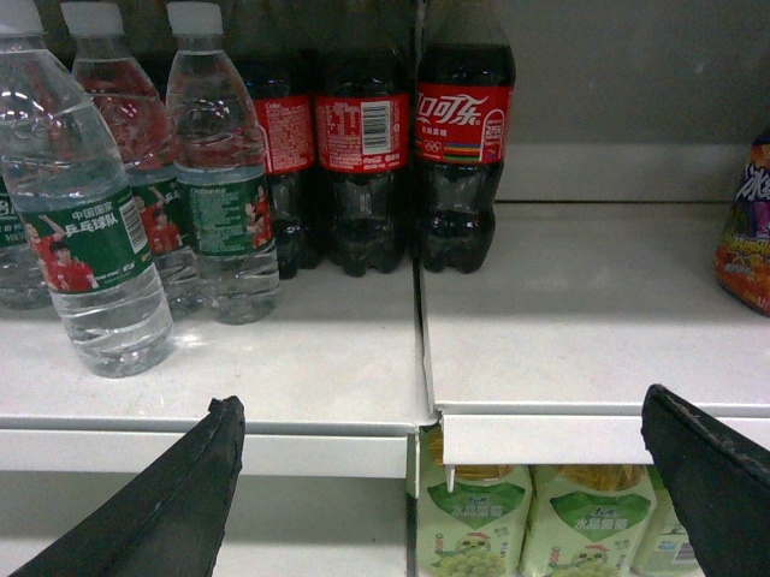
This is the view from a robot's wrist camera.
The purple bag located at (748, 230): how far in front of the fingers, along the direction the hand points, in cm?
28.3 centimeters.
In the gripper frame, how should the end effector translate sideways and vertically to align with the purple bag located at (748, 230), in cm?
Right: 26.8 centimeters, down: 7.5 centimeters.
